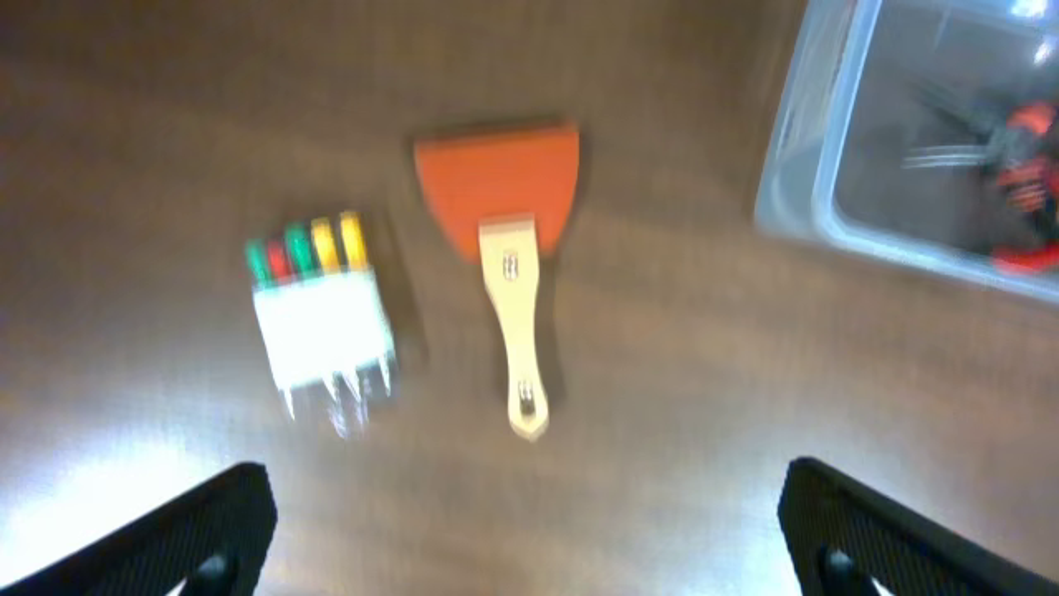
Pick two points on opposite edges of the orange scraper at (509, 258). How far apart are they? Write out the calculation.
Actual size ≈ 18.8 cm
Edge pixels: (495, 132), (530, 440)
Size in pixels = sqrt((530 - 495)^2 + (440 - 132)^2) = 310 px
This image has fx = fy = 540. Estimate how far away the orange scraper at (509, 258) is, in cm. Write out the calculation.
Distance from the camera = focal length * actual size / size in pixels = 540 * 18.8 / 310 = 32.7 cm
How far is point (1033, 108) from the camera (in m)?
0.337
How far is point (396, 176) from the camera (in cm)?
33.4
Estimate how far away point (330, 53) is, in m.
0.329
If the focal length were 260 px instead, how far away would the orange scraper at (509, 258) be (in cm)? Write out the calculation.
Distance from the camera = focal length * actual size / size in pixels = 260 * 18.8 / 310 = 15.8 cm
